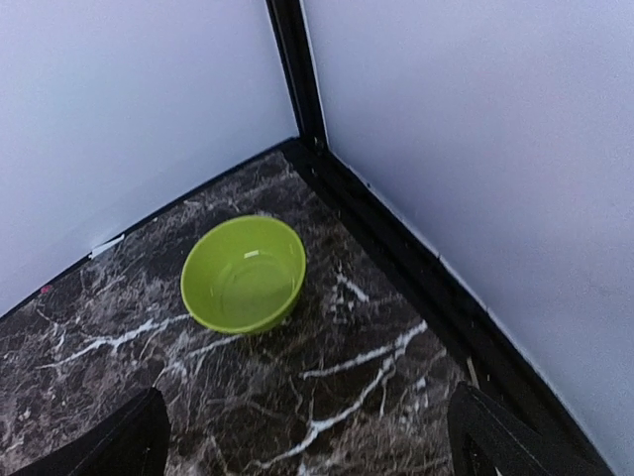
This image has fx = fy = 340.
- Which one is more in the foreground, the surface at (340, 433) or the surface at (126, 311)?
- the surface at (340, 433)
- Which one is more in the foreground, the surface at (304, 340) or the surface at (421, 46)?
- the surface at (421, 46)
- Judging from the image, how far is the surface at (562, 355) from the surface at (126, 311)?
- about 43.7 centimeters
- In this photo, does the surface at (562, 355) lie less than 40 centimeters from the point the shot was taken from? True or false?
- true
